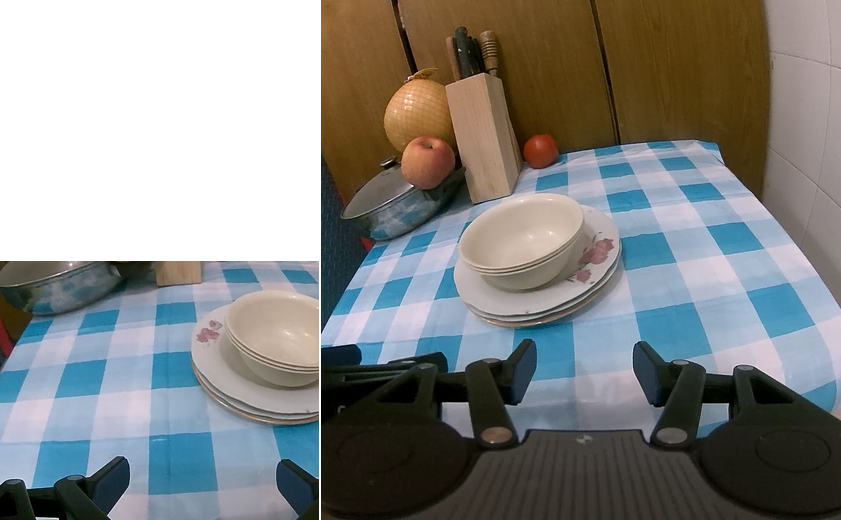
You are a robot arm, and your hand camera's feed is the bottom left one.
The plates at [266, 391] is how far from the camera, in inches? 9.1
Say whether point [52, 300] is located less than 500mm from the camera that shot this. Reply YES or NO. YES
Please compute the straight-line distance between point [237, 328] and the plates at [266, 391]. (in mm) 62
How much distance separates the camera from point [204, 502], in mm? 205
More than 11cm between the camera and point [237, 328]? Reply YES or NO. YES
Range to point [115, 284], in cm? 42.2
